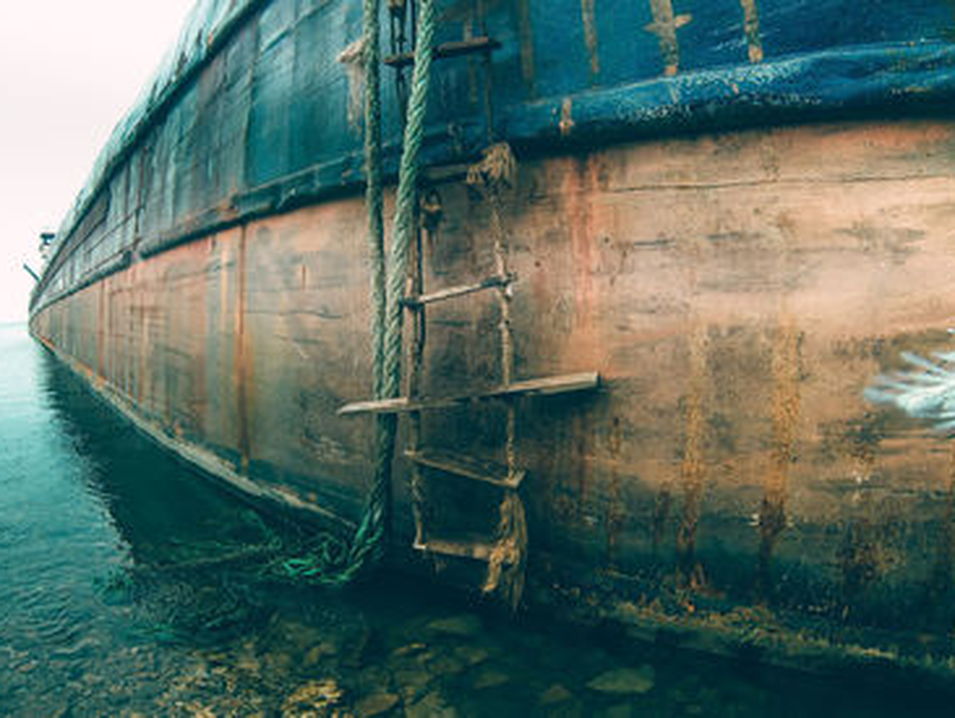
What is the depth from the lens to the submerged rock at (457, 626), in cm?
264.8
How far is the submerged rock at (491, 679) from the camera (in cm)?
228.0
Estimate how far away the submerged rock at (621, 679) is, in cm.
220.3
